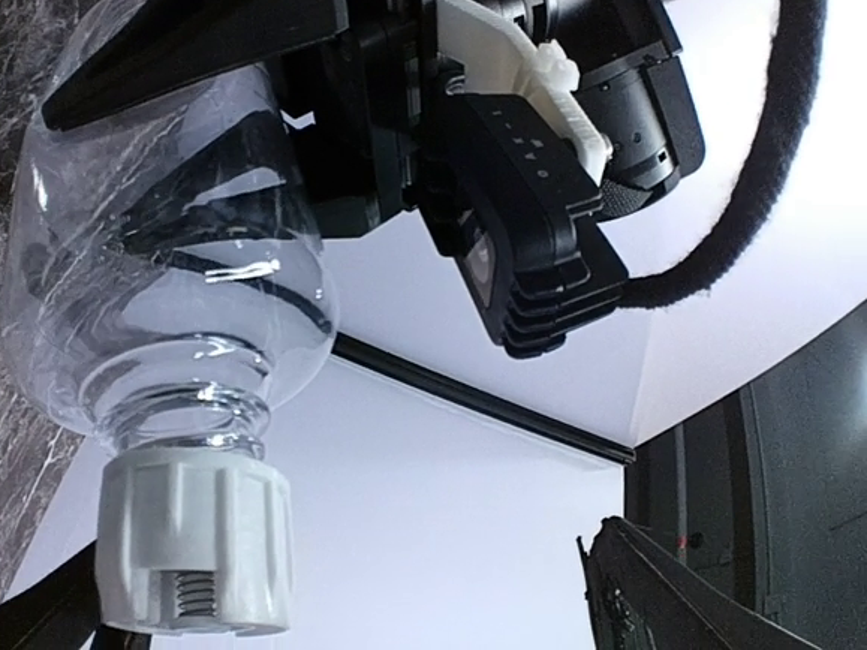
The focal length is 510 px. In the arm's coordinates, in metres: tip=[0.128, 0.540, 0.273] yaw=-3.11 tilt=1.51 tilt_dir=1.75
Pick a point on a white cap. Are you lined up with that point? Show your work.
White cap: at (195, 545)
Spot straight below the gripper: (71, 433)
Offset right in the image ≈ 0.013 m
Offset up in the image ≈ 0.026 m (measured parallel to the ground, though from here the point appears below the landing spot)
Image right, in the arm's axes = (cos(yaw), sin(yaw)) = (cos(-3.11), sin(-3.11)) = (-1.000, -0.032)
Image up, in the arm's axes = (-sin(yaw), cos(yaw)) = (0.032, -1.000)
Move = offset right × image right + offset up × image up = 0.013 × (-1.000, -0.032) + 0.026 × (0.032, -1.000) = (-0.012, -0.026) m
Goal = tip + move = (0.128, 0.540) + (-0.012, -0.026) = (0.116, 0.514) m
Distance to move = √((-0.012)² + (-0.026)²) = 0.029 m
Lined up (within 0.02 m)? 0.029 ≥ 0.02, so no
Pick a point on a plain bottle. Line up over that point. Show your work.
Plain bottle: at (162, 261)
Spot straight below the gripper: (71, 433)
Offset right in the image ≈ 0.038 m
Offset up in the image ≈ -0.007 m (measured parallel to the ground, though from here the point appears above the landing spot)
Image right, in the arm's axes = (cos(yaw), sin(yaw)) = (cos(-3.11), sin(-3.11)) = (-1.000, -0.032)
Image up, in the arm's axes = (-sin(yaw), cos(yaw)) = (0.032, -1.000)
Move = offset right × image right + offset up × image up = 0.038 × (-1.000, -0.032) + (-0.007) × (0.032, -1.000) = (-0.038, 0.006) m
Goal = tip + move = (0.128, 0.540) + (-0.038, 0.006) = (0.090, 0.546) m
Distance to move = √((-0.038)² + 0.006²) = 0.038 m
Lined up to begin with (within 0.02 m)? 0.038 ≥ 0.02, so no
